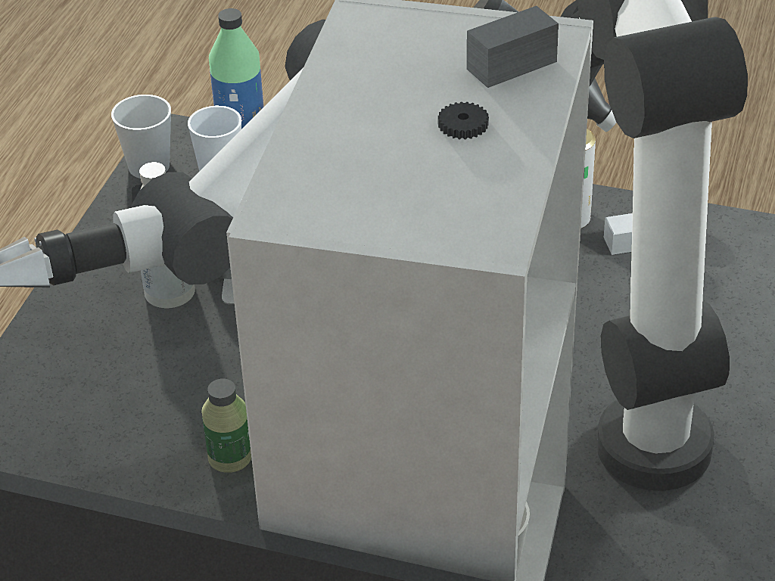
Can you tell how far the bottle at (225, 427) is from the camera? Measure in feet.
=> Approximately 6.3ft.
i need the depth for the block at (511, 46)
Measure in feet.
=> About 4.8ft from the camera.
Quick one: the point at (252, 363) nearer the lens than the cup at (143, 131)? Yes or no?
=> Yes
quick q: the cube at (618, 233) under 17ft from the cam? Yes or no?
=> Yes
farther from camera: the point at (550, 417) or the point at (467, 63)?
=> It's the point at (550, 417).
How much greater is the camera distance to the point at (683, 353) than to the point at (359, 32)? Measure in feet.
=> The gap is 1.0ft.
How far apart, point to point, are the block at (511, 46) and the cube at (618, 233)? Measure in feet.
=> About 2.6ft, straight-line.
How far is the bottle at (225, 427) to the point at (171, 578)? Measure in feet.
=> That's roughly 1.1ft.
